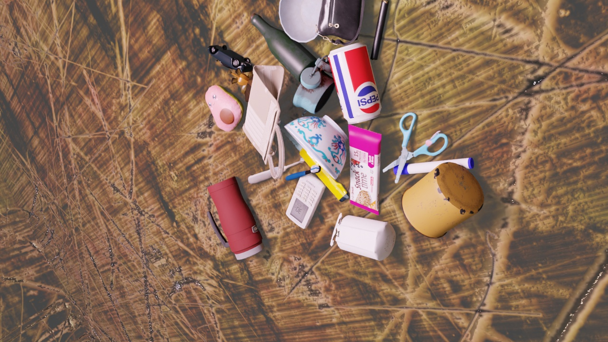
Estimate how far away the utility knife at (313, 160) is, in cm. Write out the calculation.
Opposite edges: (288, 123), (348, 198)
Actual size parallel to the image plane ≈ 20.6 cm
Apparent size = √((348 − 288)² + (198 − 123)²) = 96 px
Focal length ≈ 440 px
Distance from the camera = focal length × actual size ÷ apparent size = 440 × 20.6 ÷ 96 = 94.4 cm
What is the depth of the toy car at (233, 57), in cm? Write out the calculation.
Opposite edges: (208, 46), (252, 70)
Actual size parallel to the image plane ≈ 11.0 cm
Apparent size = √((252 − 208)² + (70 − 46)²) = 50 px
Distance from the camera = focal length × actual size ÷ apparent size = 440 × 11.0 ÷ 50 = 96.8 cm
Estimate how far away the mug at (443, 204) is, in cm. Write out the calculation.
Opposite edges: (408, 222), (475, 177)
Actual size parallel to the image plane ≈ 13.4 cm
Apparent size = √((475 − 408)² + (222 − 177)²) = 81 px
Distance from the camera = focal length × actual size ÷ apparent size = 440 × 13.4 ÷ 81 = 72.8 cm
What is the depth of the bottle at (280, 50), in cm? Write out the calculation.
Opposite edges: (254, 14), (312, 67)
Actual size parallel to the image plane ≈ 15.7 cm
Apparent size = √((312 − 254)² + (67 − 14)²) = 79 px
Distance from the camera = focal length × actual size ÷ apparent size = 440 × 15.7 ÷ 79 = 87.4 cm
